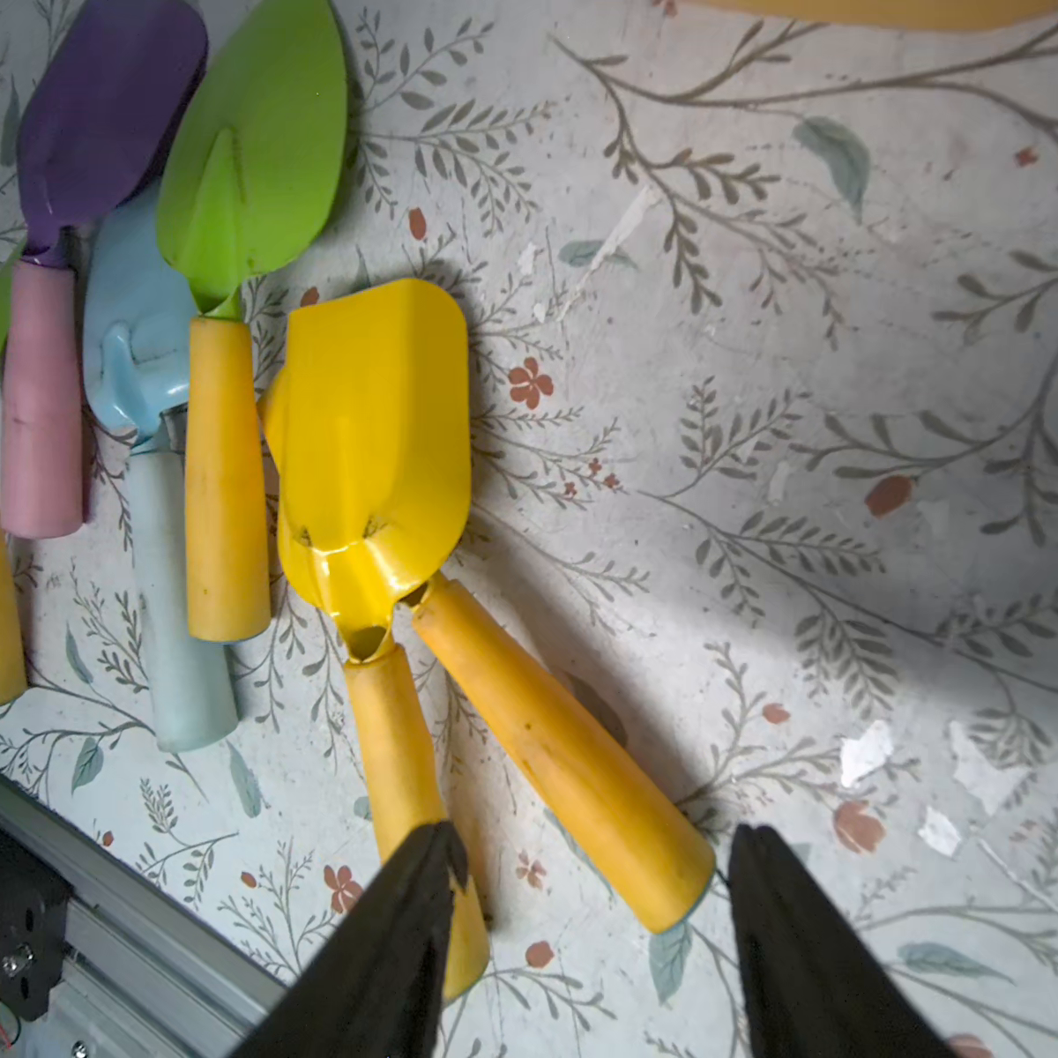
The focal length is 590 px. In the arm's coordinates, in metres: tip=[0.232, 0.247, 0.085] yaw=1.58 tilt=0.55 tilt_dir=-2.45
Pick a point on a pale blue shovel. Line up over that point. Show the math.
Pale blue shovel: at (131, 311)
Where the gripper would land: (702, 699)
Gap right in the picture: about -0.208 m
Gap up in the picture: about 0.115 m
Picture right, in the arm's axes = (cos(yaw), sin(yaw)) = (cos(1.58), sin(1.58)) = (-0.009, 1.000)
Picture up, in the arm's axes = (-sin(yaw), cos(yaw)) = (-1.000, -0.009)
Move = gap right * picture right + gap up * picture up = -0.208 * (-0.009, 1.000) + 0.115 * (-1.000, -0.009) = (-0.113, -0.209) m
Target = tip + move = (0.232, 0.247) + (-0.113, -0.209) = (0.119, 0.038) m
Length of the move = sqrt((-0.113)^2 + (-0.209)^2) = 0.238 m
Lined up to begin with (within 0.02 m)? 0.238 >= 0.02, so no
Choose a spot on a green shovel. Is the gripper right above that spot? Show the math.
Green shovel: at (255, 147)
Where the gripper would land: (702, 699)
Gap right in the picture: about -0.137 m
Gap up in the picture: about 0.153 m
Picture right, in the arm's axes = (cos(yaw), sin(yaw)) = (cos(1.58), sin(1.58)) = (-0.009, 1.000)
Picture up, in the arm's axes = (-sin(yaw), cos(yaw)) = (-1.000, -0.009)
Move = gap right * picture right + gap up * picture up = -0.137 * (-0.009, 1.000) + 0.153 * (-1.000, -0.009) = (-0.152, -0.138) m
Target = tip + move = (0.232, 0.247) + (-0.152, -0.138) = (0.080, 0.109) m
Length of the move = sqrt((-0.152)^2 + (-0.138)^2) = 0.205 m
Lined up (within 0.02 m)? 0.205 >= 0.02, so no
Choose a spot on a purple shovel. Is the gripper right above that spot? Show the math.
Purple shovel: at (108, 110)
Where the gripper would land: (702, 699)
Gap right in the picture: about -0.214 m
Gap up in the picture: about 0.182 m
Picture right, in the arm's axes = (cos(yaw), sin(yaw)) = (cos(1.58), sin(1.58)) = (-0.009, 1.000)
Picture up, in the arm's axes = (-sin(yaw), cos(yaw)) = (-1.000, -0.009)
Move = gap right * picture right + gap up * picture up = -0.214 * (-0.009, 1.000) + 0.182 * (-1.000, -0.009) = (-0.180, -0.216) m
Target = tip + move = (0.232, 0.247) + (-0.180, -0.216) = (0.052, 0.031) m
Length of the move = sqrt((-0.180)^2 + (-0.216)^2) = 0.281 m
Lined up (within 0.02 m)? 0.281 >= 0.02, so no
